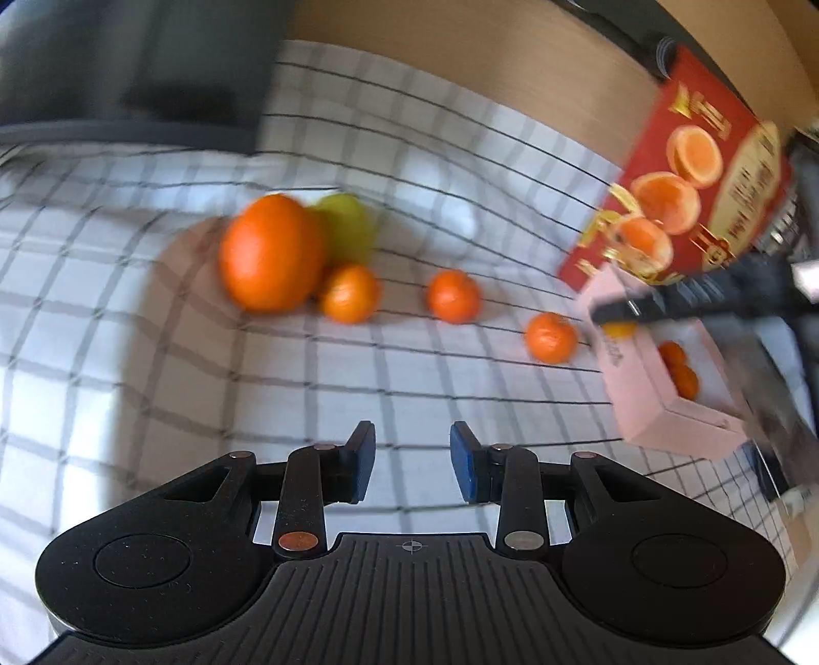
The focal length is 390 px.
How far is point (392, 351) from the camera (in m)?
0.270
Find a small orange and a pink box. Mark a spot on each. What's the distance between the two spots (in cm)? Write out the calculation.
Small orange: pixel (453, 294), depth ≈ 29.3 cm
Pink box: pixel (652, 416), depth ≈ 26.7 cm
Difference in the image plane ≈ 19.4 cm
Depth difference = 29.3 − 26.7 = 2.6 cm
Total distance = √(difference in the image plane² + depth difference²) = √(19.4² + 2.6²) = 19.6 cm
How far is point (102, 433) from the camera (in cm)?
12.6
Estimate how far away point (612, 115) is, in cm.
35.9
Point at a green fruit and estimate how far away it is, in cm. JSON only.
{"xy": [348, 225], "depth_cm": 26.7}
